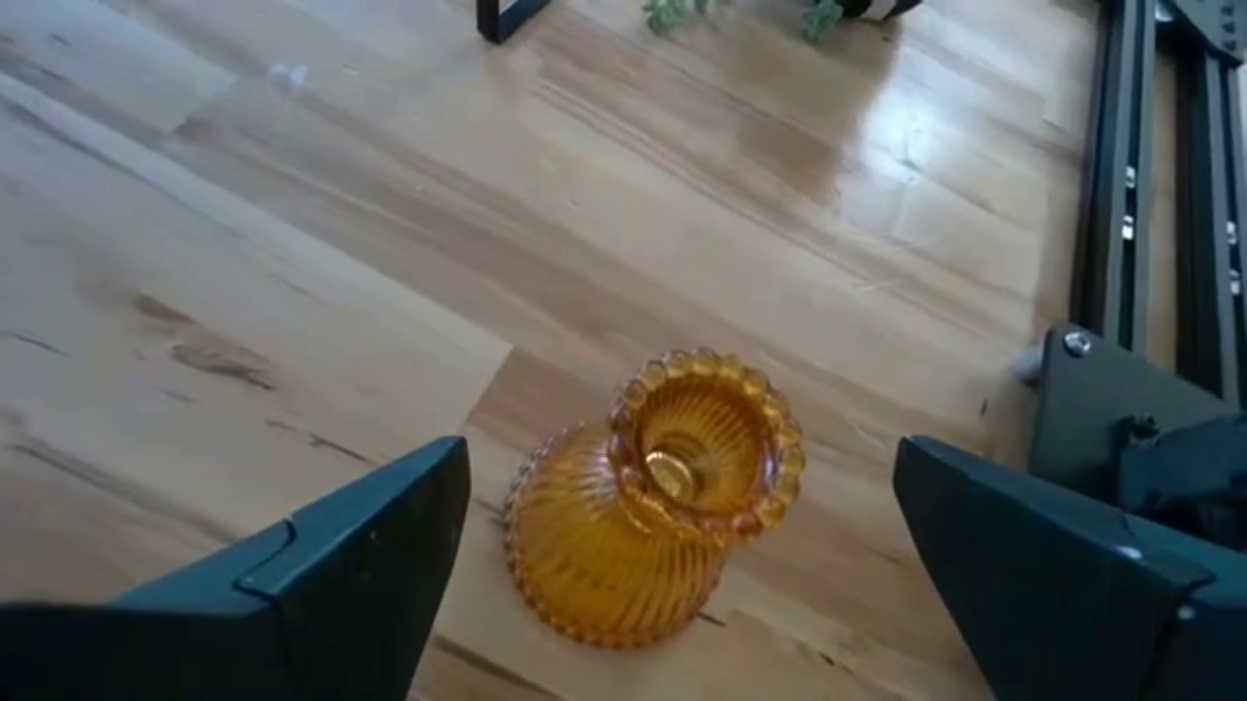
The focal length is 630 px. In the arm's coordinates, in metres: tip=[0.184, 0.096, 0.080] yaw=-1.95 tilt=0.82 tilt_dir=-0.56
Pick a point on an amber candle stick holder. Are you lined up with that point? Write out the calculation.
Amber candle stick holder: at (712, 489)
Spot straight below the gripper: (670, 482)
Gap right in the picture: about 0.008 m
Gap up in the picture: about -0.001 m
Picture right, in the arm's axes = (cos(yaw), sin(yaw)) = (cos(-1.95), sin(-1.95)) = (-0.370, -0.929)
Picture up, in the arm's axes = (-sin(yaw), cos(yaw)) = (0.929, -0.370)
Move = gap right * picture right + gap up * picture up = 0.008 * (-0.370, -0.929) + (-0.001) * (0.929, -0.370) = (-0.004, -0.007) m
New position = tip + move = (0.184, 0.096) + (-0.004, -0.007) = (0.180, 0.089) m
Distance to move = sqrt((-0.004)^2 + (-0.007)^2) = 0.008 m
Lined up (within 0.02 m)? 0.008 < 0.02, so yes
